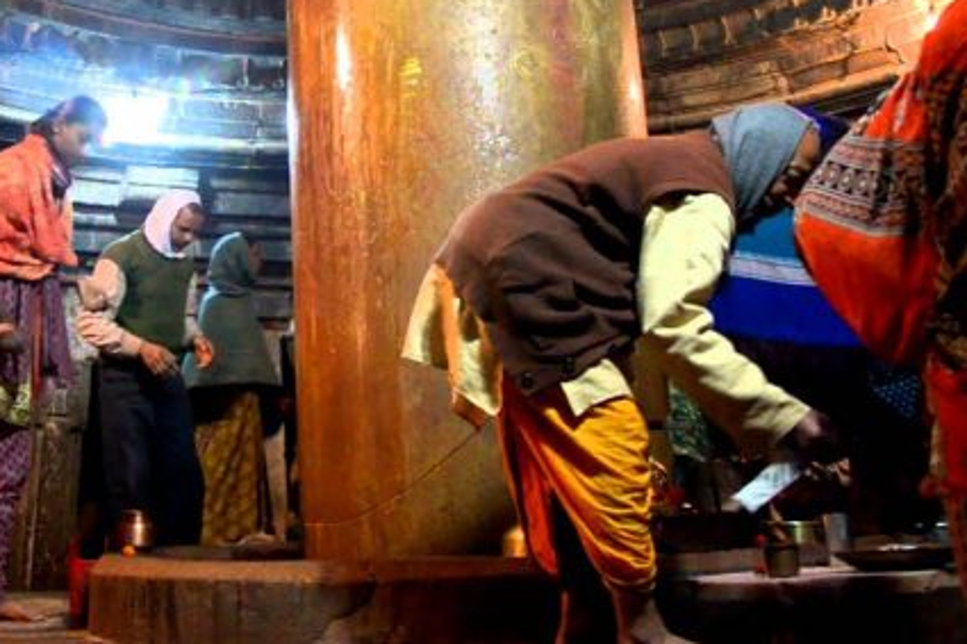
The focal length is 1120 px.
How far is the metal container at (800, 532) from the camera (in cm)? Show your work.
Endpoints: (767, 524), (824, 524)
Real span ~ 14.7 cm
Span in the image = 824 - 767 = 57 px
Distance = focal length * real span / span in the image = 1120 * 14.7 / 57 = 288.8 cm
